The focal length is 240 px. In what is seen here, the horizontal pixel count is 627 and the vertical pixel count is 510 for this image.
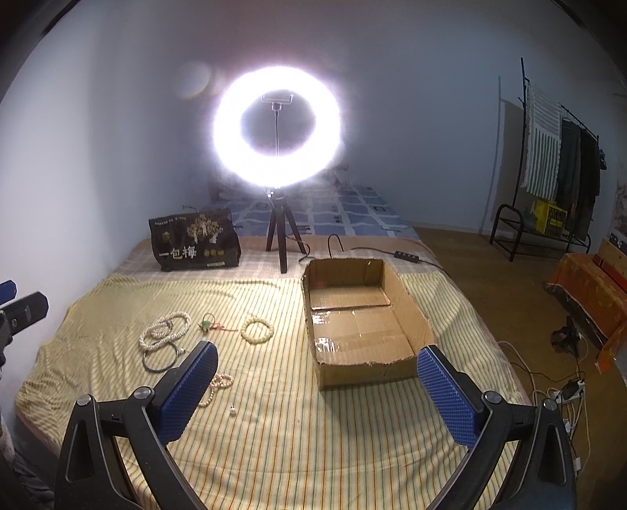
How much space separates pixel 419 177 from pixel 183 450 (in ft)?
6.66

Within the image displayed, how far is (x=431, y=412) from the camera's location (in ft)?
0.84

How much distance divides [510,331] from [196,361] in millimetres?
1201

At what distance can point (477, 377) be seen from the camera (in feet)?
0.97

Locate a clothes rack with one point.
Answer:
[557, 157]

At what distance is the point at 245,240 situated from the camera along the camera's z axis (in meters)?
0.73

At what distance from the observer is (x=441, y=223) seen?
1.87 meters

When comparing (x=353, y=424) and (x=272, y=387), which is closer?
(x=353, y=424)

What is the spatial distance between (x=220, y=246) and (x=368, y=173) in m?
1.47

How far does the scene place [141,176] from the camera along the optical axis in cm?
65.1

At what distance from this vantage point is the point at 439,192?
1.73 meters

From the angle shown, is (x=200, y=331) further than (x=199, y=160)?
No

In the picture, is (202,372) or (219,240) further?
(219,240)

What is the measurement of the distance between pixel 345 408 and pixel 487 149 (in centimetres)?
224.0

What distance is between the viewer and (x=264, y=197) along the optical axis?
127.9 cm

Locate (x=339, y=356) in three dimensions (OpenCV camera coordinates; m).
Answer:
(0.036, 0.125, 0.348)

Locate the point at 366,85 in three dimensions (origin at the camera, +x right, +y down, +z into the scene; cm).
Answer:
(37.0, -135.8, 133.7)

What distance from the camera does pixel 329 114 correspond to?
0.44 m

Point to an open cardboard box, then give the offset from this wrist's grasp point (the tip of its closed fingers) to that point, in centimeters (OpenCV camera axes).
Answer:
(365, 314), offset (8.9, 3.9, 30.2)
